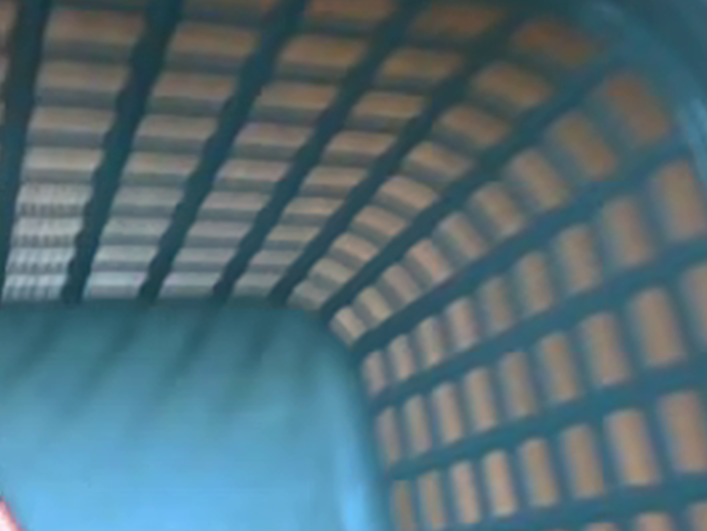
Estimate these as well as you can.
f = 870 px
What is the depth value of the point at 510,177?
[A] 33.5 cm
[B] 70.7 cm
-> A
What is the depth value of the point at 670,382?
[A] 122.3 cm
[B] 59.5 cm
[C] 29.0 cm
[D] 251.3 cm
-> C
What is the depth value of the point at 324,516?
[A] 20.7 cm
[B] 41.4 cm
[C] 82.8 cm
-> B
What is the depth value of the point at 188,110?
[A] 8.8 cm
[B] 4.8 cm
[C] 16.0 cm
[D] 29.1 cm
-> D
What is the depth value of the point at 670,214?
[A] 63.0 cm
[B] 29.0 cm
-> B
What is the depth value of the point at 478,158?
[A] 22.4 cm
[B] 75.6 cm
[C] 50.4 cm
[D] 33.6 cm
-> D
Given 70 cm, is the point at 382,129 nearer the camera than that?
[A] No
[B] Yes
-> B
